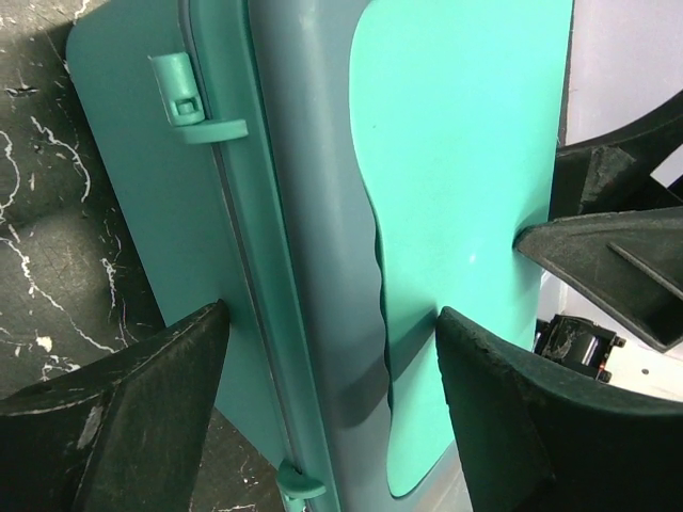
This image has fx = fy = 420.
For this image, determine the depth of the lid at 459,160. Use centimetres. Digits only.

12.8

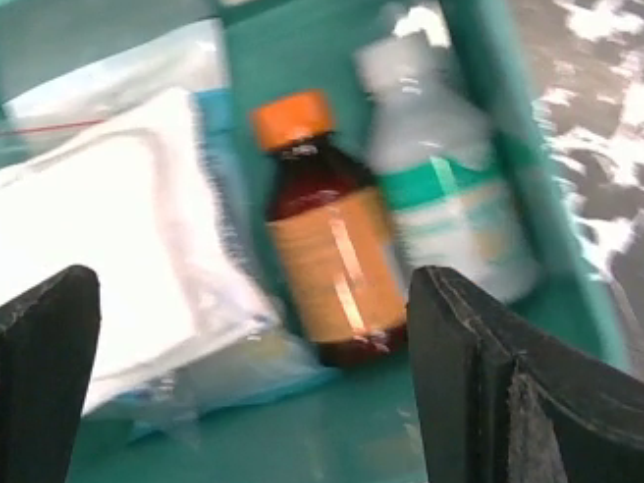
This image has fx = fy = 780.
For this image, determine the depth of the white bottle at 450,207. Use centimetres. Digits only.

26.5

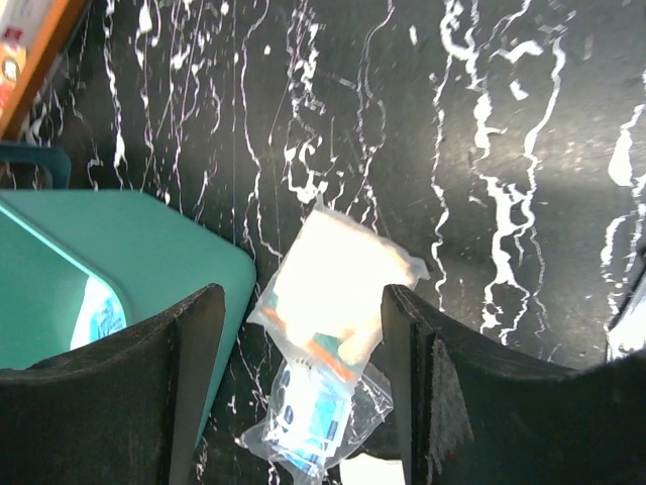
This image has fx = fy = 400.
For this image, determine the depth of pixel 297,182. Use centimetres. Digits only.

28.1

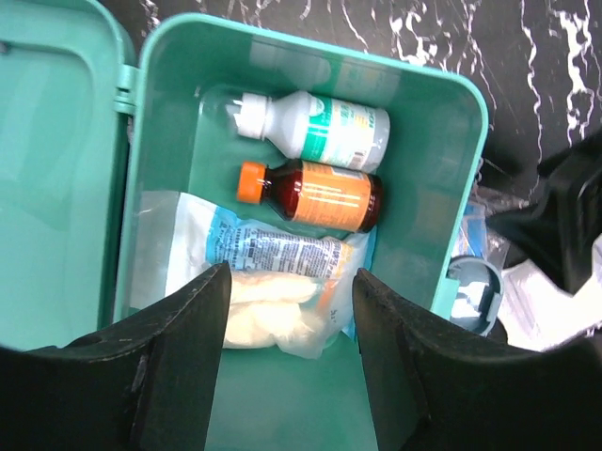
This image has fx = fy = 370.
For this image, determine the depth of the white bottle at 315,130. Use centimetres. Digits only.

23.7

